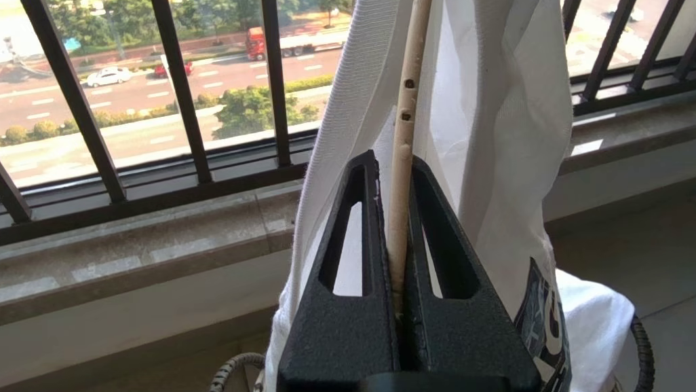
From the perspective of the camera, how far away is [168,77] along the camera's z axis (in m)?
0.628

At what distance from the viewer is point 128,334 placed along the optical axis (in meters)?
0.730

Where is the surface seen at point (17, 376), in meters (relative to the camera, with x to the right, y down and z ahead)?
(-0.528, 0.288, 0.703)

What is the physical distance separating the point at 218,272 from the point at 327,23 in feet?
1.382

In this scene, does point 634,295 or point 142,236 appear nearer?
point 142,236

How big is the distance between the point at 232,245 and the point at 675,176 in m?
1.032

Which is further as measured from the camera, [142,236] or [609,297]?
[142,236]

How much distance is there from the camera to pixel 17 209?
0.613 meters

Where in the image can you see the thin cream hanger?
(410, 69)

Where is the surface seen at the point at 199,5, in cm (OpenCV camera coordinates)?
(-19.7, -25.2, 57.2)

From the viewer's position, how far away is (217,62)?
0.636m

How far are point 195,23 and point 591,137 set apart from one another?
0.771 metres

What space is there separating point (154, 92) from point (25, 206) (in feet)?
0.806

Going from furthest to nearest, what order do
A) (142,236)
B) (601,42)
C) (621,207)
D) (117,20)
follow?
(621,207), (601,42), (142,236), (117,20)

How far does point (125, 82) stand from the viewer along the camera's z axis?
0.611 metres

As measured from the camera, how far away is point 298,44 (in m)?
0.660

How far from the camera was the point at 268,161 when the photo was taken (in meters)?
0.731

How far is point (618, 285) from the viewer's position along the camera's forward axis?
37.74 inches
